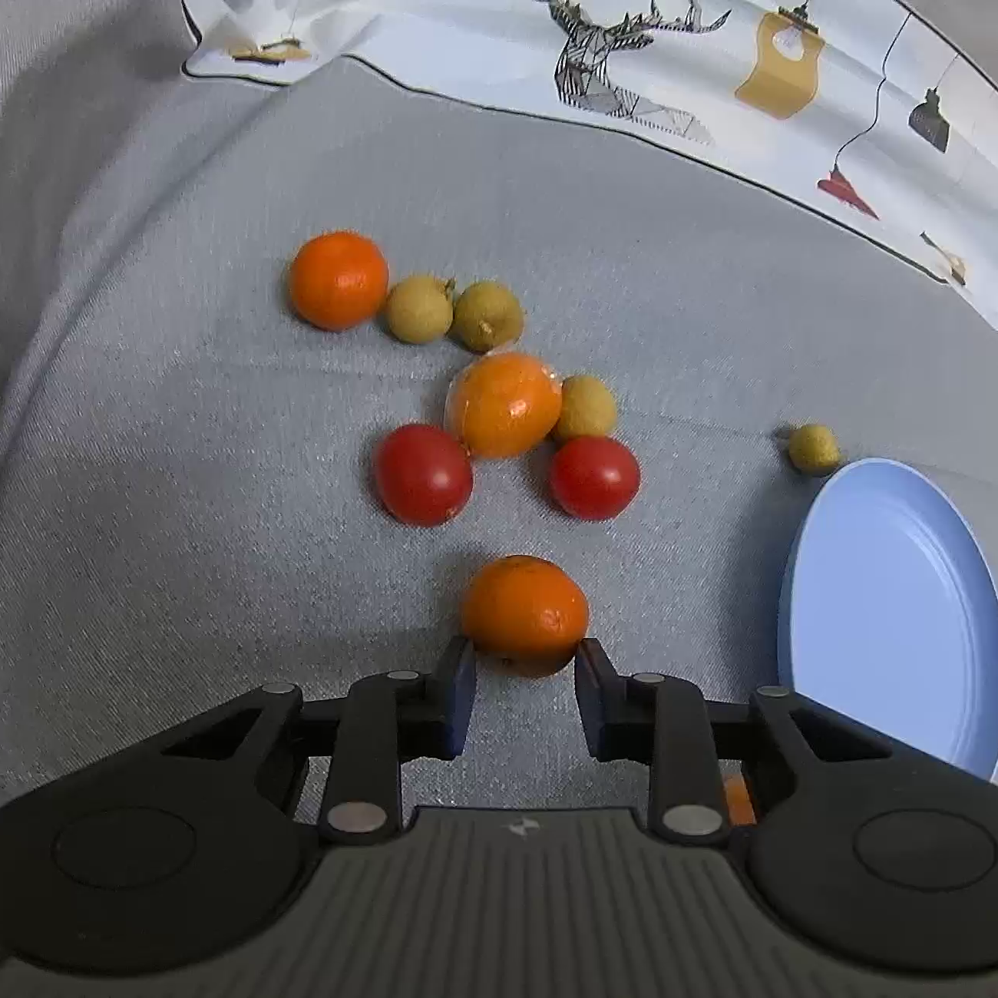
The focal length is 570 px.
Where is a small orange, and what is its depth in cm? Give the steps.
Position in the image: (523, 613)
Opposite edges: (495, 658), (555, 565)
Size in the image = √((555 − 495)² + (658 − 565)²) = 111 px
Physical size ≈ 3.1 cm
Distance = focal length × physical size / size in the image = 570 × 3.1 / 111 = 15.9 cm
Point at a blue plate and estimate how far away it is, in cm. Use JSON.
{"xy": [895, 613], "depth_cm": 24.9}
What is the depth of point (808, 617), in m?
0.227
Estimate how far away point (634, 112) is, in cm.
33.2
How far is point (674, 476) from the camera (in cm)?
23.7
